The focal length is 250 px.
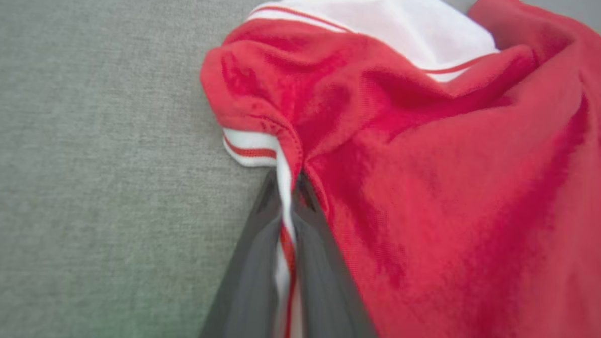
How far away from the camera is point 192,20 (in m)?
0.131

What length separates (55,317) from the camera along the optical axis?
0.075 m

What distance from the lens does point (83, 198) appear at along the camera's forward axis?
8.8 centimetres

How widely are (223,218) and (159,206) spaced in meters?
0.025

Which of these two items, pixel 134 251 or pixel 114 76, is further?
pixel 114 76

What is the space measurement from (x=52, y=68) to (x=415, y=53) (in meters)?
0.180

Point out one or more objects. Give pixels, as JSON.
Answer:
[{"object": "white-striped sleeve cuff", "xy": [251, 154]}]

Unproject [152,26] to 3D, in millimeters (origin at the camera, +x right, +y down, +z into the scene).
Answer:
(-79, -76, 124)

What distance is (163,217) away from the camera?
92 millimetres

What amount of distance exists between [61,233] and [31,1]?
13.3cm

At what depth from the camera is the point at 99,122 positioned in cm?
9.9

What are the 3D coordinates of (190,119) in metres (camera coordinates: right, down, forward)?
(-0.050, -0.022, 0.108)

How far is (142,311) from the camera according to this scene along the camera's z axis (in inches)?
3.20

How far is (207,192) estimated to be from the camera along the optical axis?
99 mm

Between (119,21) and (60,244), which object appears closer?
(60,244)

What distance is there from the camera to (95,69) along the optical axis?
0.107 meters

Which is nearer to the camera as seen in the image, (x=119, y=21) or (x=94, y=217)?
(x=94, y=217)

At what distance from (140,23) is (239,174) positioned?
10.2cm
